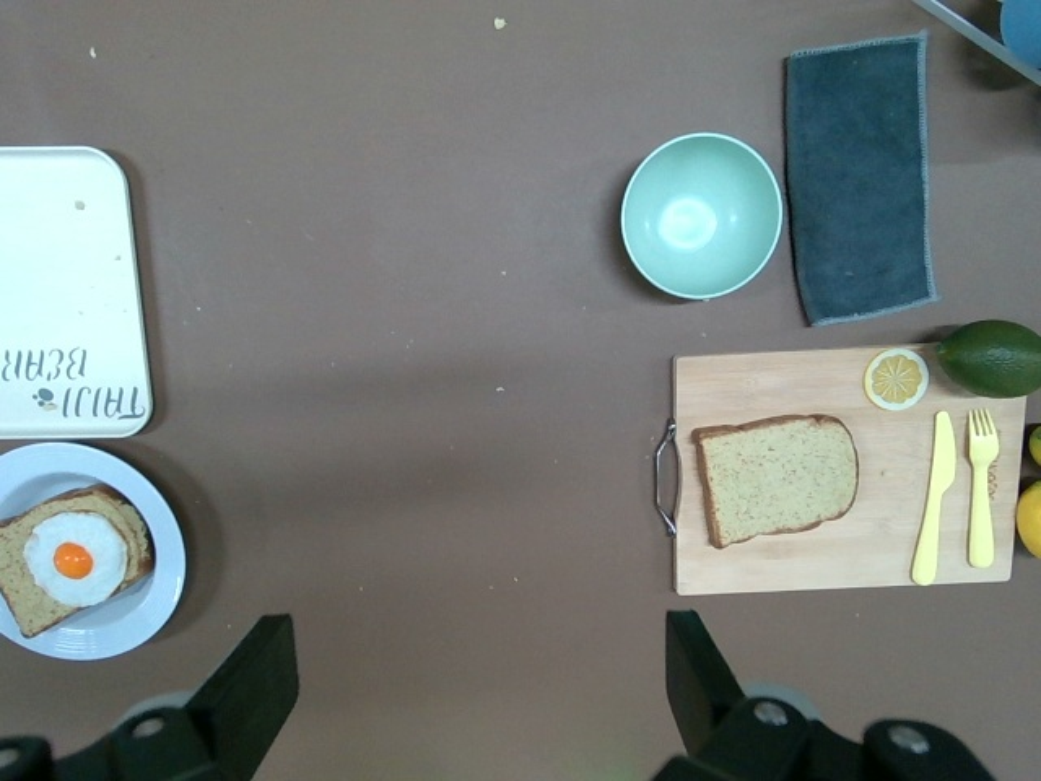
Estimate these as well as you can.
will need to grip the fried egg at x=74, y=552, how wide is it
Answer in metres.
Best guess: 0.092 metres.

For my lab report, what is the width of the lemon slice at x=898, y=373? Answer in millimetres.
About 59 millimetres, judging by the image.

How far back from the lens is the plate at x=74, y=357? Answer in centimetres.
Roughly 58.9 centimetres.

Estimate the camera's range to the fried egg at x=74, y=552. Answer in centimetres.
Somewhere near 57.9 centimetres.

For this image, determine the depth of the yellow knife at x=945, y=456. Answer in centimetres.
Approximately 59.3 centimetres.

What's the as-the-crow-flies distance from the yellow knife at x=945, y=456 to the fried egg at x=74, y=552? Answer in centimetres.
roughly 82.4 centimetres

